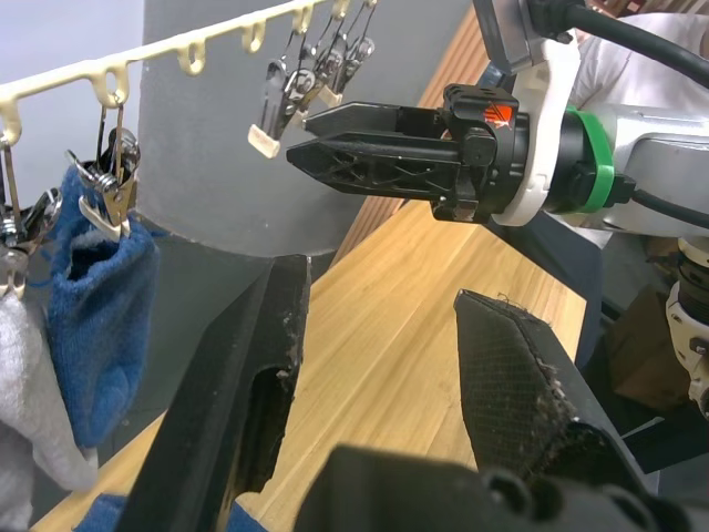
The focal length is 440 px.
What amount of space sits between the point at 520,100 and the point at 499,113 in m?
0.012

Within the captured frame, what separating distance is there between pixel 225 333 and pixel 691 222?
0.218 meters

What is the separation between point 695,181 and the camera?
0.191 meters

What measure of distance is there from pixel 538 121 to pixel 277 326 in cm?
15.9

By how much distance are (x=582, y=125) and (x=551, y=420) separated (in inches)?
6.96

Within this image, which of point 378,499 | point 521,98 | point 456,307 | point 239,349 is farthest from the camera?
point 521,98

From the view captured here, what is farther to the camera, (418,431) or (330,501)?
(418,431)

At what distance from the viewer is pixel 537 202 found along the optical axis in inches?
7.60

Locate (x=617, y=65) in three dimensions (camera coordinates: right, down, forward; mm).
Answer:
(561, -420, 905)

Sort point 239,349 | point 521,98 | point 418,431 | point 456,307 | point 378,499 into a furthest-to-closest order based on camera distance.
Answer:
1. point 418,431
2. point 521,98
3. point 456,307
4. point 239,349
5. point 378,499

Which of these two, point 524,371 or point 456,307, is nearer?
point 524,371

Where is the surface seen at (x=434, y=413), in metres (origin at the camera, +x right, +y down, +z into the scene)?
(0.070, 0.123, 0.365)

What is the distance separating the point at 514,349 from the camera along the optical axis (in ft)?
0.244

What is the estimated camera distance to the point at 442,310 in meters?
0.464

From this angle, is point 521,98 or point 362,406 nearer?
point 521,98

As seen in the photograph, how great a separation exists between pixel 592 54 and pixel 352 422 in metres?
0.952

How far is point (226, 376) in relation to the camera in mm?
62

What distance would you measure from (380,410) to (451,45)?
38.1cm

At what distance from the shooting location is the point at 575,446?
6.1 centimetres

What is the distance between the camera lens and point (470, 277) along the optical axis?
0.516m

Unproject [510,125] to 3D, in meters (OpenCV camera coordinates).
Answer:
(0.068, -0.060, 0.185)

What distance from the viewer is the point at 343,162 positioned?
0.182m

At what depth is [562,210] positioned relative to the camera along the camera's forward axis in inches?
8.18
